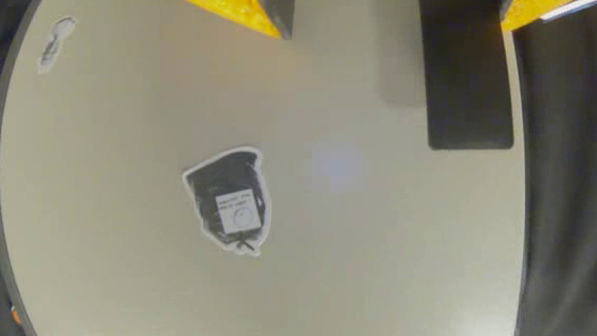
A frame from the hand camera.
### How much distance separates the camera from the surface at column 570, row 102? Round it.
It's roughly 57 cm from the lens.

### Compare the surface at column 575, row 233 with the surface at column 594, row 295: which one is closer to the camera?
Looks like the surface at column 594, row 295.

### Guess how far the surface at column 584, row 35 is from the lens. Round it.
It's about 49 cm away.

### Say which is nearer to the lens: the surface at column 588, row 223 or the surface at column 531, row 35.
the surface at column 588, row 223

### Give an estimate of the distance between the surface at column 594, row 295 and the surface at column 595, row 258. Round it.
Around 10 cm, point to point.

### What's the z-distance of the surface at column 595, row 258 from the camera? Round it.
The surface at column 595, row 258 sits about 49 cm away.

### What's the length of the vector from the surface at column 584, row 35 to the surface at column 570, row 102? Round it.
That's roughly 18 cm.

